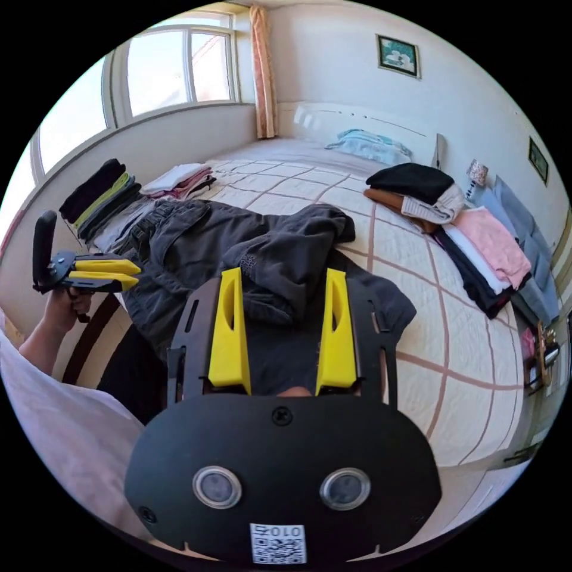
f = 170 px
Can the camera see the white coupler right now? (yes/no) No
